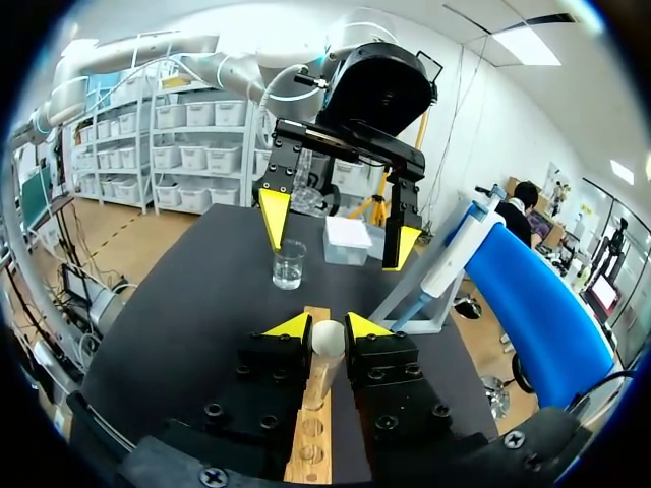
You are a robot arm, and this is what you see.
Guess how far the spot at pixel (229,142) is from the lens.
a: 3.21 m b: 1.81 m
Answer: b
Along the viewing direction, how far away is the spot at pixel (179,179)?
a: 3.71 m b: 1.94 m
Answer: b
So which is further, the spot at pixel (429,171) or the spot at pixel (472,361)?
a: the spot at pixel (472,361) b: the spot at pixel (429,171)
Answer: b
Could you work out the distance between the spot at pixel (429,171) and the spot at pixel (179,179)?
a: 0.83 m b: 1.54 m c: 2.89 m
Answer: c
Who's closer to the camera, the spot at pixel (493,131) or the spot at pixel (256,134)?
a: the spot at pixel (256,134) b: the spot at pixel (493,131)
Answer: a
